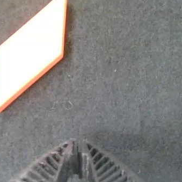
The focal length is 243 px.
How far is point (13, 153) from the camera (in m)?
0.13
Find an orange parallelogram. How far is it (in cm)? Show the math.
Location: (30, 50)
Edges: (13, 34), (45, 72)
Size in pixels = √((45 − 13)² + (72 − 34)²) = 50 px
Physical size ≈ 2.8 cm
Distance from the camera = focal length × physical size / size in pixels = 243 × 2.8 / 50 = 13.6 cm
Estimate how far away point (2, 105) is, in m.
0.13
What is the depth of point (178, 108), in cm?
13.7
